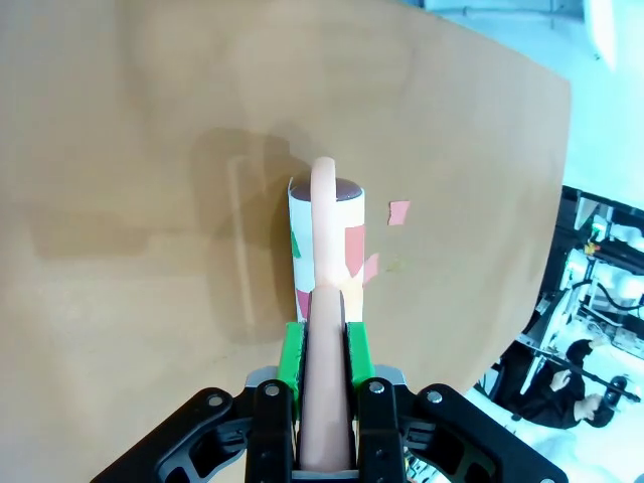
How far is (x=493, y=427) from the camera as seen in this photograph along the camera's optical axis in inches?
3.26

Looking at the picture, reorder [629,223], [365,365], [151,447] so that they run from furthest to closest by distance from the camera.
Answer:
[629,223]
[365,365]
[151,447]

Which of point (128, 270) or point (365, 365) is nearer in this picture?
point (365, 365)

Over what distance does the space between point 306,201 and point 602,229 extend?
2513 millimetres

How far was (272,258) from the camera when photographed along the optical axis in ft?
0.725

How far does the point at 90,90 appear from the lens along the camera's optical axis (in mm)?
125

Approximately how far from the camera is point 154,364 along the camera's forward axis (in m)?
0.187

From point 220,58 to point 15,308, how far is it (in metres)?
0.158

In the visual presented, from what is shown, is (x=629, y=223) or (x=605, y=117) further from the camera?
(x=629, y=223)

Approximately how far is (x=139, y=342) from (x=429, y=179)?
257 mm

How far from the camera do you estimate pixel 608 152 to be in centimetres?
96.1

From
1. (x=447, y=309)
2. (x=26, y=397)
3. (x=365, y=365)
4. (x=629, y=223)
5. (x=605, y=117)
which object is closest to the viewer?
(x=365, y=365)

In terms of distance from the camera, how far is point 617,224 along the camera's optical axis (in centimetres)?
179.6

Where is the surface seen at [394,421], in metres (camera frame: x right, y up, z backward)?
(0.019, -0.045, -0.086)

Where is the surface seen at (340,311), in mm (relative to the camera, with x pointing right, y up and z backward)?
(8, -27, -152)

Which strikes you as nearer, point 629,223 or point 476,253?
point 476,253

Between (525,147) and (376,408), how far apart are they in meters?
0.493

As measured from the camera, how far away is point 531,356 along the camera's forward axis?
5.672ft

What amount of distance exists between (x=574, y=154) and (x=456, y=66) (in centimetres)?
112.8

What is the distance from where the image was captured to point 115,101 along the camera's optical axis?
0.441 feet

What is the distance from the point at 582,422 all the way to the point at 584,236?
1226 mm

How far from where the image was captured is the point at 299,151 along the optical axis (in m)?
0.209

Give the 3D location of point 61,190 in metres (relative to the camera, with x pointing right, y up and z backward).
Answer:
(-0.114, 0.025, -0.131)
